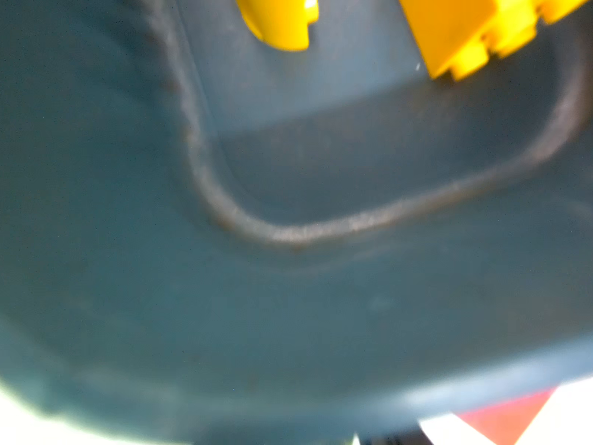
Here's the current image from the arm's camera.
In the actual world, pixel <262, 133> is how far from pixel <270, 168> (centimetres)? -> 1.2 centimeters.
How far into the scene is pixel <513, 106>, counting from the camera (centimetres)? -> 7.8 centimeters.
Between pixel <228, 27> and pixel <461, 33>, which is at greater depth? -> Pixel <228, 27>.
Pixel <262, 133> is how far from the camera (centimetres)? -> 8.8 centimeters.
What's the camera depth reading for pixel <237, 67> (centimetres)? -> 8.8 centimeters.
